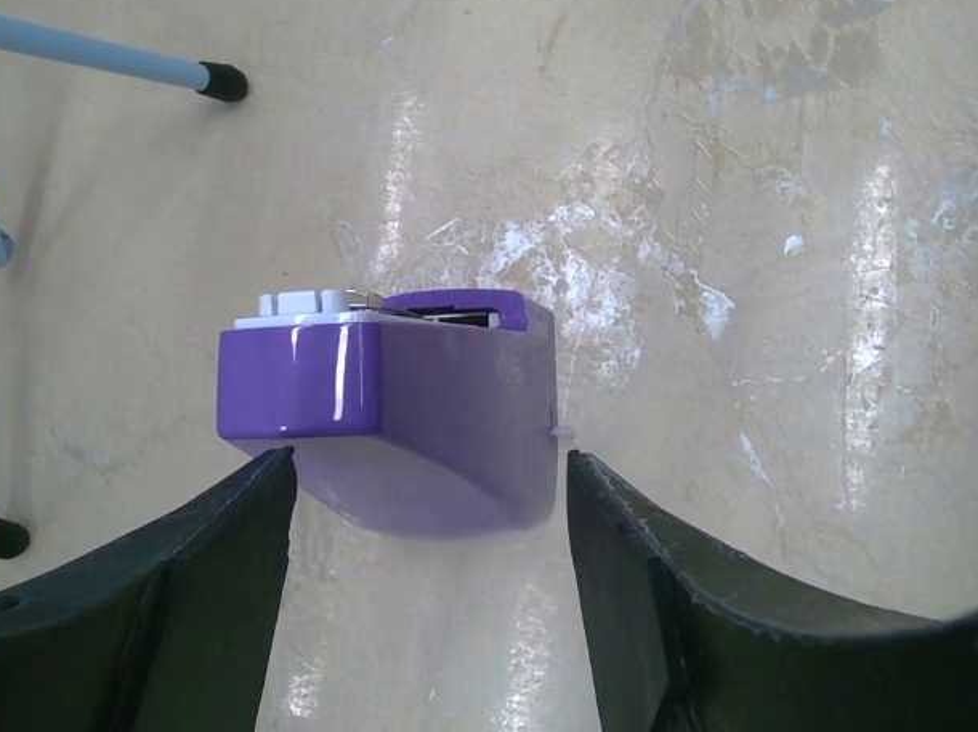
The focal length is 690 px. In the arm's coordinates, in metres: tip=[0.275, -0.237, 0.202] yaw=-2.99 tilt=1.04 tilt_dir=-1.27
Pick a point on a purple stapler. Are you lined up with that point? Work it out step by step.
Purple stapler: pixel (392, 383)
Where the gripper would land, going straight down: (488, 471)
Gap right in the picture ≈ -0.009 m
Gap up in the picture ≈ 0.019 m
Picture right, in the arm's axes = (cos(yaw), sin(yaw)) = (cos(-2.99), sin(-2.99)) = (-0.989, -0.151)
Picture up, in the arm's axes = (-sin(yaw), cos(yaw)) = (0.151, -0.989)
Move = gap right * picture right + gap up * picture up = -0.009 * (-0.989, -0.151) + 0.019 * (0.151, -0.989) = (0.012, -0.017) m
New position = tip + move = (0.275, -0.237) + (0.012, -0.017) = (0.287, -0.254) m
Length of the move = sqrt(0.012^2 + (-0.017)^2) = 0.021 m
Lined up (within 0.02 m)? 0.021 >= 0.02, so no
